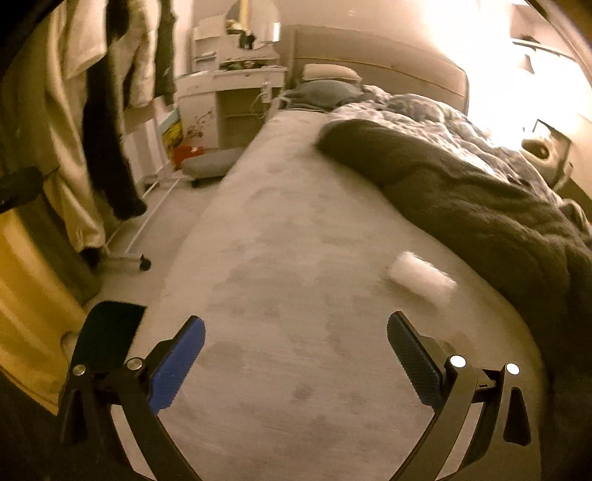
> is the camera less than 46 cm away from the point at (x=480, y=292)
yes
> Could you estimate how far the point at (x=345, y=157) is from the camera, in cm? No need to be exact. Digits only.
39
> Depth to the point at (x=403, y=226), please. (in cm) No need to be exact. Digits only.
28
